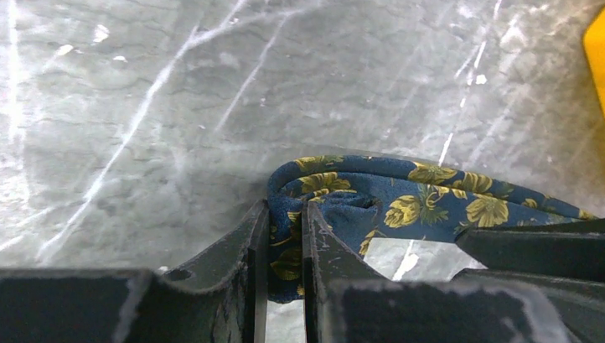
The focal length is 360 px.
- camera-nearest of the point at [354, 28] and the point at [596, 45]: The point at [354, 28].
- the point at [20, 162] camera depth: 5.2 in.
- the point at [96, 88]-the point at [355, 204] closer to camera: The point at [96, 88].
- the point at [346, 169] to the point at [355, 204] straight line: 0.8 in.
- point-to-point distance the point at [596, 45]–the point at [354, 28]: 7.7 in.
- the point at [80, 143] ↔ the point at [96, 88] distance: 0.9 in.
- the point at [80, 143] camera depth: 5.4 in.
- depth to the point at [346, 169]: 7.4 in.
